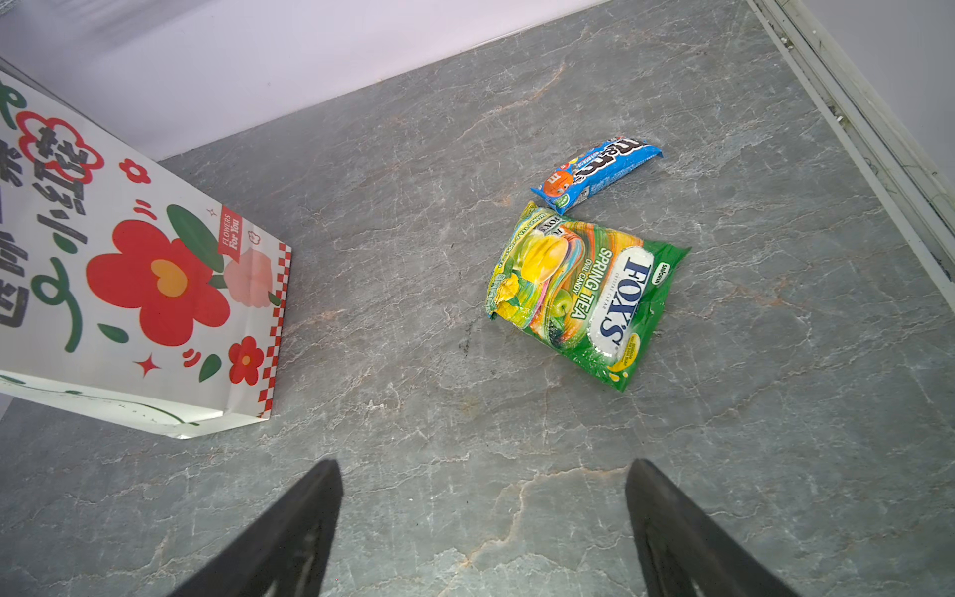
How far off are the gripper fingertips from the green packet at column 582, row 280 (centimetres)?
21.2 cm
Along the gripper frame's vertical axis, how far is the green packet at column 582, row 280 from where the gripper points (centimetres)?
down: 3.4 cm
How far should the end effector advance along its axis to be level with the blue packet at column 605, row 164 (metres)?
0.274 m
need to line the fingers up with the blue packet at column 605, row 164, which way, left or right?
right
